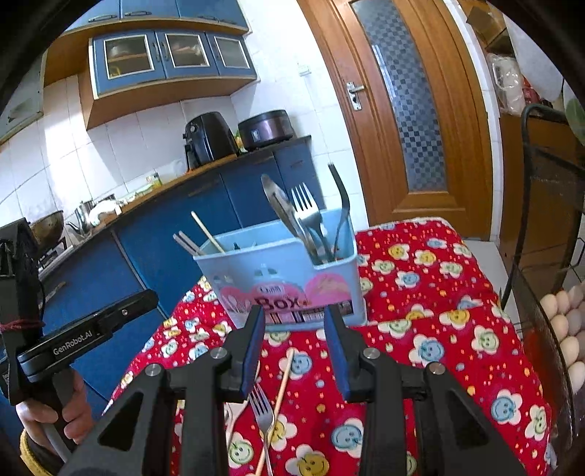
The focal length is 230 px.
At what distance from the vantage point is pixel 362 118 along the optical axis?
42.23 inches

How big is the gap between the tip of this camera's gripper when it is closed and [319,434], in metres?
0.14

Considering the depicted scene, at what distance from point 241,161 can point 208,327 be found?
75.7cm

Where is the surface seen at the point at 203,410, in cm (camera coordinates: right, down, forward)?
(-2.6, 4.5, 5.0)

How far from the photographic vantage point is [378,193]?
129.6cm

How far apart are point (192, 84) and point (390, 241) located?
126.0 cm

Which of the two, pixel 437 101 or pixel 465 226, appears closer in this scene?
pixel 437 101

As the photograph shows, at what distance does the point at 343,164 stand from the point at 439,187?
62.4 centimetres

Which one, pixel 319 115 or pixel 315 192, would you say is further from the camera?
pixel 315 192

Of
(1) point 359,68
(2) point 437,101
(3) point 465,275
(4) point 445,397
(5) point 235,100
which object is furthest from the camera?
(5) point 235,100

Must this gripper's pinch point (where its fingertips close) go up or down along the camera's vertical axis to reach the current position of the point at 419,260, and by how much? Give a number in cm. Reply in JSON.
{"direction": "up", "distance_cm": 2.6}

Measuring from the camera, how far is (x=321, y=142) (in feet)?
4.30

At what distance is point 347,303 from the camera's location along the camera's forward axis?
0.819ft

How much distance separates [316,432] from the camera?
16.0 cm

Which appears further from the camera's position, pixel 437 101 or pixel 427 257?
pixel 437 101

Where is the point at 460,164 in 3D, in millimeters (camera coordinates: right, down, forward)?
(945, -508, 933)

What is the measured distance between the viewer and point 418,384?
63 millimetres

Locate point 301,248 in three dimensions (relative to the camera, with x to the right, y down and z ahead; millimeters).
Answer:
(7, -6, 216)

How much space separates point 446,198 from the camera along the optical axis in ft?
3.56

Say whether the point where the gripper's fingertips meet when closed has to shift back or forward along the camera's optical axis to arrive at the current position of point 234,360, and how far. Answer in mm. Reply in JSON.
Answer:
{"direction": "back", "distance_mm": 55}

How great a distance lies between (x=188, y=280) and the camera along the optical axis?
28.19 inches

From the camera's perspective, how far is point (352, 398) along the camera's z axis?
0.07 metres

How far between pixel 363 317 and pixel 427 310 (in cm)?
8.6

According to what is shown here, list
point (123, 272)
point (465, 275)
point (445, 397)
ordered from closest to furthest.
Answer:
point (445, 397) → point (465, 275) → point (123, 272)

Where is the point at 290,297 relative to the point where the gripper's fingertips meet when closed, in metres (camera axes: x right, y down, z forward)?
(-0.005, 0.011, 0.119)

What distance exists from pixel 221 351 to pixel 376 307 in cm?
25.7

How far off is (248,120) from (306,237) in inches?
45.74
